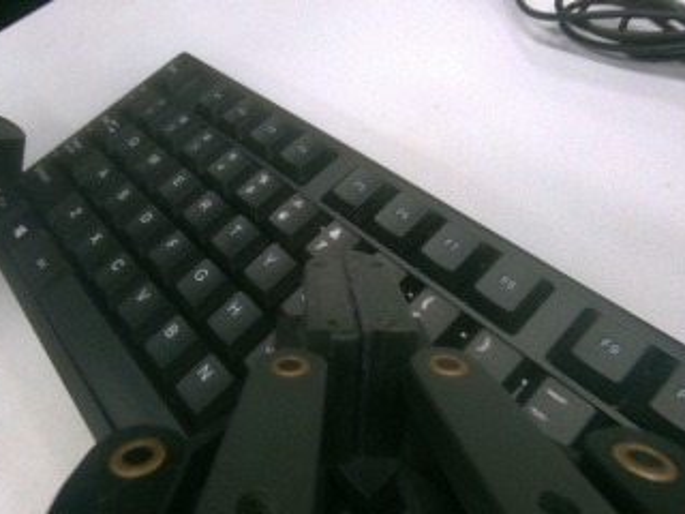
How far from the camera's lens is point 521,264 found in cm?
13.3

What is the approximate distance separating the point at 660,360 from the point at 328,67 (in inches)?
7.21

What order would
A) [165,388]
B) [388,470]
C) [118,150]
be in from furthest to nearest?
1. [118,150]
2. [165,388]
3. [388,470]

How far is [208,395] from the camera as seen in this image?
0.126 metres

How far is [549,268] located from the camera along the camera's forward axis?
0.133 m

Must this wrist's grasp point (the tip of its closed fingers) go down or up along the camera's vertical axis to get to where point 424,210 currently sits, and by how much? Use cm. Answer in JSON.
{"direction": "up", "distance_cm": 2.1}

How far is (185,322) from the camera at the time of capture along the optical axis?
5.48 inches

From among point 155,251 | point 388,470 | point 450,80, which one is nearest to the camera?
point 388,470

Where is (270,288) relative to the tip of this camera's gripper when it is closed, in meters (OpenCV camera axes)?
(-0.021, 0.003, 0.027)

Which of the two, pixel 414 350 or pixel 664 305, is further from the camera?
pixel 664 305

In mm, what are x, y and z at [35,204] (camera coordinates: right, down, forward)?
(-126, -22, 180)

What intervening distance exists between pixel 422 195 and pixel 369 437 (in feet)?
0.304

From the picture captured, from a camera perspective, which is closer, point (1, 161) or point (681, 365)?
point (681, 365)

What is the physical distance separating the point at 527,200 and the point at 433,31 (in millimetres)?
112

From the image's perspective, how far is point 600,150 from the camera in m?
0.178

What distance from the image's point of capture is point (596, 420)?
110 mm

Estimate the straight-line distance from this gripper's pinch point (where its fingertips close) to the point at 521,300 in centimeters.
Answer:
5.1

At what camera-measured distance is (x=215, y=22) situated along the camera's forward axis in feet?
0.883

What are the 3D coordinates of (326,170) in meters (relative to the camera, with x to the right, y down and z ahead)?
(-0.006, -0.031, 0.166)

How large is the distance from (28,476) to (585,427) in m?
0.160

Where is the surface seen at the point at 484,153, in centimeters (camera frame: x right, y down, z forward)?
(5.5, -4.0, 18.5)

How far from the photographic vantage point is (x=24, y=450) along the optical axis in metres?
0.144

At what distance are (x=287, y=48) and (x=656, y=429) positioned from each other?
0.223 metres

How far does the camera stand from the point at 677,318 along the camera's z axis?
0.142 meters

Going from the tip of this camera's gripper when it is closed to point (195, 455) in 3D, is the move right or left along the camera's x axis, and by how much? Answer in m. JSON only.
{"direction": "left", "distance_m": 0.017}

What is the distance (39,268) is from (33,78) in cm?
17.3

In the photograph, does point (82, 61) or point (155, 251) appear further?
point (82, 61)
